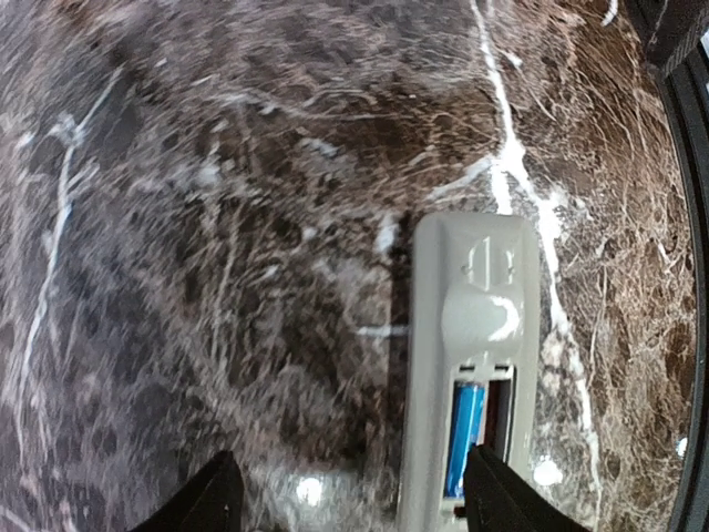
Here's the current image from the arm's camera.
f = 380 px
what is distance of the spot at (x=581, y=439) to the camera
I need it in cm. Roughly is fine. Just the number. 13
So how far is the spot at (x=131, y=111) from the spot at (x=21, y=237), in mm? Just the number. 92
